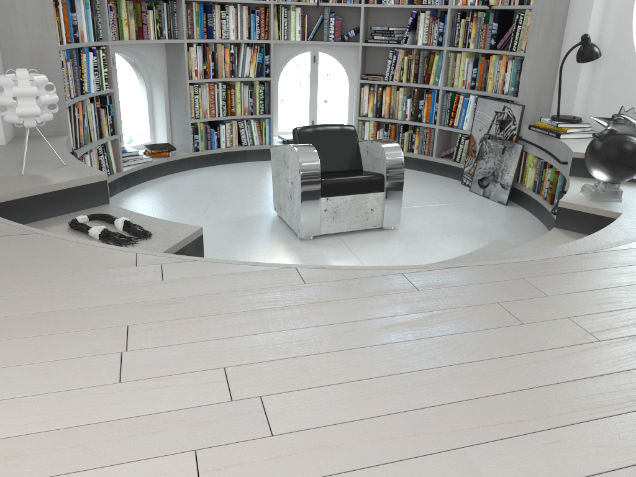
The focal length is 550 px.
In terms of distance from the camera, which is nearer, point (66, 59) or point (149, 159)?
point (66, 59)

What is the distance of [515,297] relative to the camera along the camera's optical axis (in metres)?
1.75

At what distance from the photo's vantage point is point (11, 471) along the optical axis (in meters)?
1.03

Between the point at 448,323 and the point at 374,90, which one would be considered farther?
the point at 374,90

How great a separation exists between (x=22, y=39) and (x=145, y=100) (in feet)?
41.4

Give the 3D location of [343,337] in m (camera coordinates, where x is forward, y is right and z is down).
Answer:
(1.50, 0.07, 0.32)

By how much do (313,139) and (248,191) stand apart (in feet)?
3.39

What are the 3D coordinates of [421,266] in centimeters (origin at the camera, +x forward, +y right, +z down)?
(195, 37, 16)

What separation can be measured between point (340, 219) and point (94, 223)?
180 centimetres

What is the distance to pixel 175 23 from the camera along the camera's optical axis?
525 cm

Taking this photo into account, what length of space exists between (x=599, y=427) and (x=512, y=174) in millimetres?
3874

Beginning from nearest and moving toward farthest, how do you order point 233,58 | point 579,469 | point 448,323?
point 579,469, point 448,323, point 233,58

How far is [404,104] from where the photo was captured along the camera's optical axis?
5.81 meters

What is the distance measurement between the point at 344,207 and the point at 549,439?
2.91 m

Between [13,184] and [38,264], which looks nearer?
[38,264]

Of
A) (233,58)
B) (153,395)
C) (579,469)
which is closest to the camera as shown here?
(579,469)

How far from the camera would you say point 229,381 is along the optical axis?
1.31m

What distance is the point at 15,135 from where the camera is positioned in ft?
12.3

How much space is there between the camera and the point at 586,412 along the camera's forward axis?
124 cm

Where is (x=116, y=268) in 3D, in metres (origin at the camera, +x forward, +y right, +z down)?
(1.86, -0.68, 0.16)

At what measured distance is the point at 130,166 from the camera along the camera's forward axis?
16.8 ft

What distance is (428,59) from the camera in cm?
565

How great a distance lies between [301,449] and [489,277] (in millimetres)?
1025
